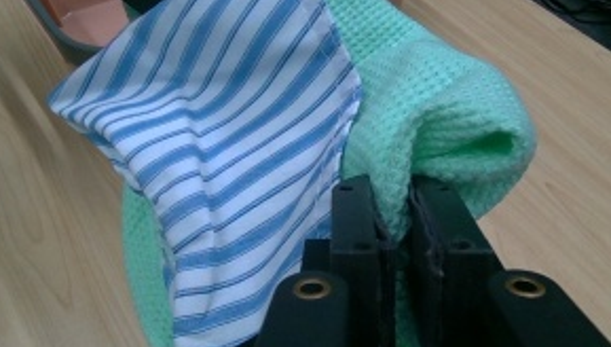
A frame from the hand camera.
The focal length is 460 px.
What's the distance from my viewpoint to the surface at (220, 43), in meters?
0.134

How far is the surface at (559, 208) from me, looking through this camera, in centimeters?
30.1

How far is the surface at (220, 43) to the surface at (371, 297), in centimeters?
8.9

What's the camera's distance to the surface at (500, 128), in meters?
0.097

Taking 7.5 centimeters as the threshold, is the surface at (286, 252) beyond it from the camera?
yes

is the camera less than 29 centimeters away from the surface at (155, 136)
yes

